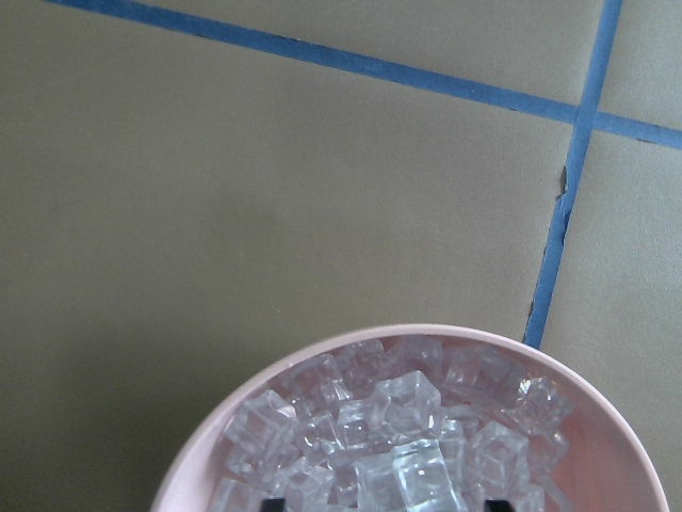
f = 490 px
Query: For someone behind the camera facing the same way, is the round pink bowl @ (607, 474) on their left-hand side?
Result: No.
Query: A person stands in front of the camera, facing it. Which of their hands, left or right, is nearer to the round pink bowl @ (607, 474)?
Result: Left.
